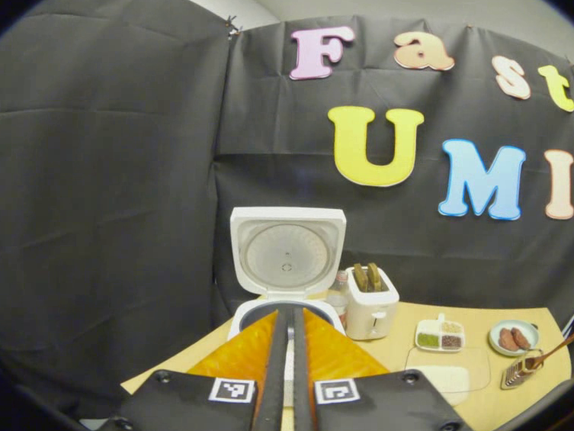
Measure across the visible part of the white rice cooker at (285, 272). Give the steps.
Actual span ≈ 25.9 cm
Edges: (236, 272), (335, 273)
Apparent span = √((335 - 236)² + (273 - 272)²) = 99 px
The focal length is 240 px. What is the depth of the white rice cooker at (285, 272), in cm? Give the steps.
Depth = focal length × actual span / apparent span = 240 × 25.9 / 99 = 62.8 cm
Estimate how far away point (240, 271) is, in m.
0.600
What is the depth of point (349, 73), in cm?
91.4
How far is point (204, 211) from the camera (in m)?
1.099
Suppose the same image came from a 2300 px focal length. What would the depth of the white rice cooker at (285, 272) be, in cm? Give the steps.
Depth = focal length × actual span / apparent span = 2300 × 25.9 / 99 = 601.7 cm
